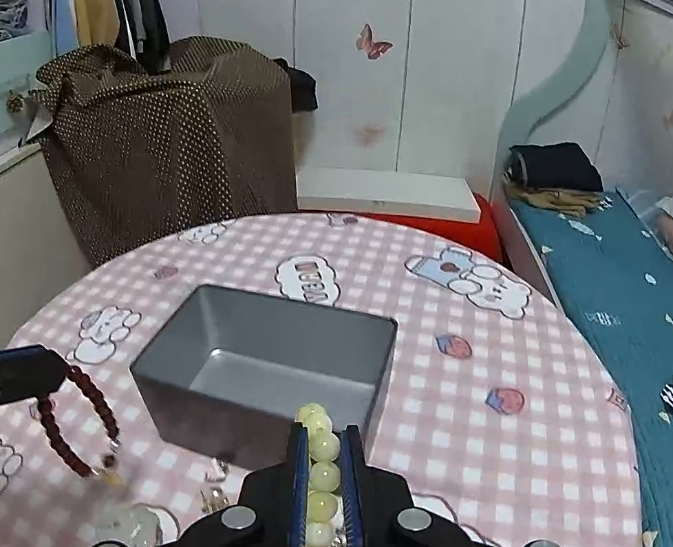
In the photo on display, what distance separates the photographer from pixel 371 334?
0.275m

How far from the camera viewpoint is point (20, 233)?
784 mm

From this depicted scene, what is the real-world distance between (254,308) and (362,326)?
0.253 ft

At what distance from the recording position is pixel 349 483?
0.089m

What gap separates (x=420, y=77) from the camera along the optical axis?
4.547 feet

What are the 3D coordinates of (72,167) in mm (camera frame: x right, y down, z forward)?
(-643, -286, 885)

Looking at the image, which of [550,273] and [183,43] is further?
[183,43]

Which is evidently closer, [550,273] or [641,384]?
[641,384]

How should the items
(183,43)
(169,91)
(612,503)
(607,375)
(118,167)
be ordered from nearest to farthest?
(612,503) → (607,375) → (169,91) → (118,167) → (183,43)

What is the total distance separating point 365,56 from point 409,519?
5.040 ft

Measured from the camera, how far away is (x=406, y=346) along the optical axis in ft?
1.121

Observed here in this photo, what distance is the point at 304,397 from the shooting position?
0.960ft

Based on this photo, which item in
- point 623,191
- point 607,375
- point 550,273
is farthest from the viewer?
point 623,191

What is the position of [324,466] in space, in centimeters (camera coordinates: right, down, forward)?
(-0.3, 5.7, 11.9)

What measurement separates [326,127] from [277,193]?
1.634ft

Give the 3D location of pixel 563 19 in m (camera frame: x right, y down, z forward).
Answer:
(0.810, -0.939, 1.164)

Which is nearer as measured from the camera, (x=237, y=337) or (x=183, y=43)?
(x=237, y=337)

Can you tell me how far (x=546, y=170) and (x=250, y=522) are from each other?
142.9cm

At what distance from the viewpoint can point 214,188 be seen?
2.817 feet

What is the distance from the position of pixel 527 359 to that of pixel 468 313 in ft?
0.240

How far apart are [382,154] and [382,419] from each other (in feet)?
4.608

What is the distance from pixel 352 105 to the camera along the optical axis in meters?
1.474

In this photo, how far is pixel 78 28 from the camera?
2.819ft
